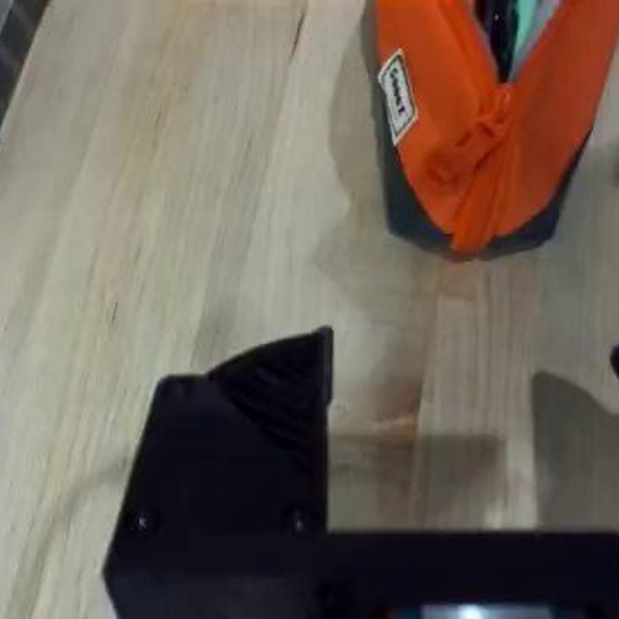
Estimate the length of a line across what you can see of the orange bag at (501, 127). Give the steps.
Real size ≈ 9.0 cm
Endpoints: (382, 127), (590, 127)
Apparent size = 590 - 382 = 208 px
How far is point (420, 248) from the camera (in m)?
0.299
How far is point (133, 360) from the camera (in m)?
0.283
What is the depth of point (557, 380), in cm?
28.1
